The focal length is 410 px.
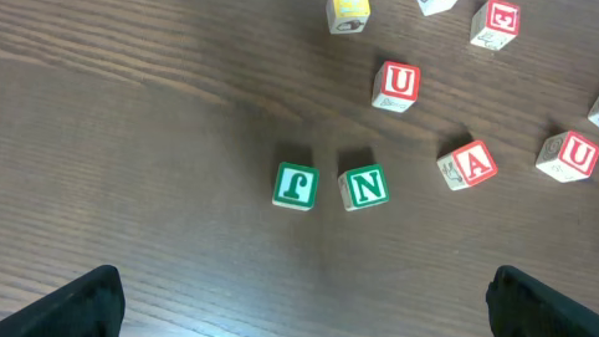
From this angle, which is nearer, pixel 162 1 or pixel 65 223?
pixel 65 223

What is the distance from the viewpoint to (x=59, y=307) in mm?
75

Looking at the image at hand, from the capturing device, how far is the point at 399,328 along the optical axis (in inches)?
12.73

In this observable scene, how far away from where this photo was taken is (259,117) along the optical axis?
1.129 ft

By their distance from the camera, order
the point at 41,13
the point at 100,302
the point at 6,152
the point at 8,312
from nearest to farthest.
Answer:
1. the point at 100,302
2. the point at 8,312
3. the point at 6,152
4. the point at 41,13

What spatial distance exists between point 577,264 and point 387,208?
0.563ft

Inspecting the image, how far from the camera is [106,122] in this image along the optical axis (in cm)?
33.2

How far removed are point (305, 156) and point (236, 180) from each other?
0.198 ft

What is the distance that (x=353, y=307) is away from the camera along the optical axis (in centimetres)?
32.3

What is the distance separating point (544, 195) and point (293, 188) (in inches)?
8.91

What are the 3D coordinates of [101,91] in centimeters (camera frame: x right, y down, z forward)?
(-16.7, -6.5, 33.6)

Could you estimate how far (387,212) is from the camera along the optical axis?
0.339 metres

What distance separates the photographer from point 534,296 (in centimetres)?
7.7

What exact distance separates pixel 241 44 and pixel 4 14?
206 millimetres

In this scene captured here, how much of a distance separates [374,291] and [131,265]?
0.191 meters

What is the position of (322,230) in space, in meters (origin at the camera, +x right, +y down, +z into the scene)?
(0.019, 0.050, 0.332)

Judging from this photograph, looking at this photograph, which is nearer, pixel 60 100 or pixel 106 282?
pixel 106 282

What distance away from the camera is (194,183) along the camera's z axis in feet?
1.080

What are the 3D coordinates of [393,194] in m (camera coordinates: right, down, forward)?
(0.079, 0.022, 0.342)

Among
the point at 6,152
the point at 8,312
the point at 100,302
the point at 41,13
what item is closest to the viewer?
the point at 100,302

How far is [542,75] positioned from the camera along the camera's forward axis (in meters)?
0.376

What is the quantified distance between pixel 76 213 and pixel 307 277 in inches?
7.40

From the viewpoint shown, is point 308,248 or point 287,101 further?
point 287,101
